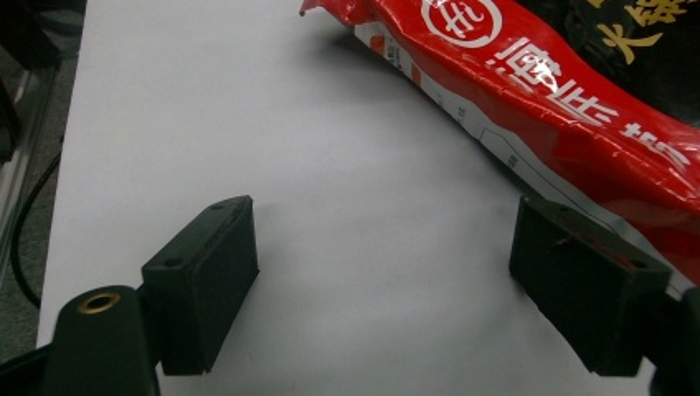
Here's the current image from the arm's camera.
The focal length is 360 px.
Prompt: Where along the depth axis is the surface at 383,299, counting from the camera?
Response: Maybe 4.1 inches.

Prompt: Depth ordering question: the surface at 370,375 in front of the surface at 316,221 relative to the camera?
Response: Yep

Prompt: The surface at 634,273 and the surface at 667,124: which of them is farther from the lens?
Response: The surface at 667,124 sits farther back.

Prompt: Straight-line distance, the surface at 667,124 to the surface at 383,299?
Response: My estimate is 3.8 inches.

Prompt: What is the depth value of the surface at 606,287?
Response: Looks like 2.6 inches.

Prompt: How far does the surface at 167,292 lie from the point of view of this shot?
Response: Somewhere near 2.4 inches.

